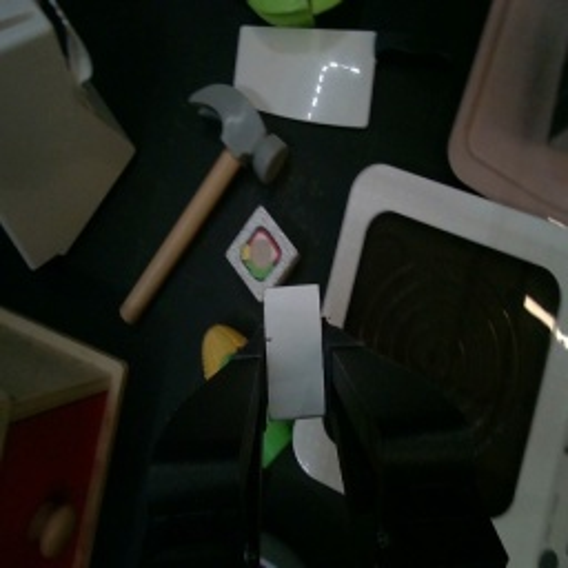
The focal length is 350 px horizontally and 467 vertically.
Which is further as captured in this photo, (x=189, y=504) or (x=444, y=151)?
(x=444, y=151)

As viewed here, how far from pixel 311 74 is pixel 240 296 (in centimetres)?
13.3

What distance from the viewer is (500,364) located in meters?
0.195

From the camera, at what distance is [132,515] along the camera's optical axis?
0.269m

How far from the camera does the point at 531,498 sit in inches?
7.39

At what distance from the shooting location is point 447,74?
236 millimetres

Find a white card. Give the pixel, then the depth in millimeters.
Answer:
(307, 78), 254 millimeters

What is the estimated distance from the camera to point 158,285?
0.856 feet

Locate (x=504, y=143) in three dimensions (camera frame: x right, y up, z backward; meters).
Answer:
(0.145, 0.071, -0.227)

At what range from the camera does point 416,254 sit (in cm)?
20.6

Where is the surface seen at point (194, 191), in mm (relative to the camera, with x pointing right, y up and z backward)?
(-71, 55, -270)

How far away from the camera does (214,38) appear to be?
0.892 ft

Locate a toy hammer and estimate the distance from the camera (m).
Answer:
(211, 189), 0.250 m

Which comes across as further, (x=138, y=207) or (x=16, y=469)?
(x=138, y=207)

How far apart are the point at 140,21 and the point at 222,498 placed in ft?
1.023

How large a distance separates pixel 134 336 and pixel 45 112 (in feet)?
0.427

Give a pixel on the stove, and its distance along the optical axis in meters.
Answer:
(442, 311), 0.202 meters

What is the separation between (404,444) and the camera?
71 mm

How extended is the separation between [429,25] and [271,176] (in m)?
0.135

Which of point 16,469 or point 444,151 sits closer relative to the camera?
point 16,469
